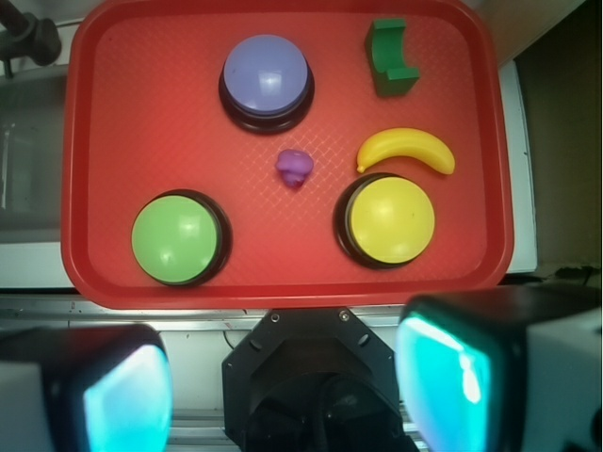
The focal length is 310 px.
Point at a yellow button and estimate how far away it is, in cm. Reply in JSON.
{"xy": [392, 219], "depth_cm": 25.1}
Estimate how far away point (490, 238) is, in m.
0.285
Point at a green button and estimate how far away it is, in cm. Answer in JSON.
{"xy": [174, 239], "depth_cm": 24.4}
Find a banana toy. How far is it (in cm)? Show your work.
Location: (408, 149)
Edge pixels: (359, 150), (451, 152)
Span in pixels = sqrt((451 - 359)^2 + (152 - 150)^2) = 92 px
True span: about 8.2 cm
Distance = focal length * true span / span in pixels = 310 * 8.2 / 92 = 27.6 cm
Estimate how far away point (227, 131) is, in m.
0.287
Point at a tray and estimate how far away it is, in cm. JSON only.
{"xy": [94, 142], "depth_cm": 28.0}
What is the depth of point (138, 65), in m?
0.285
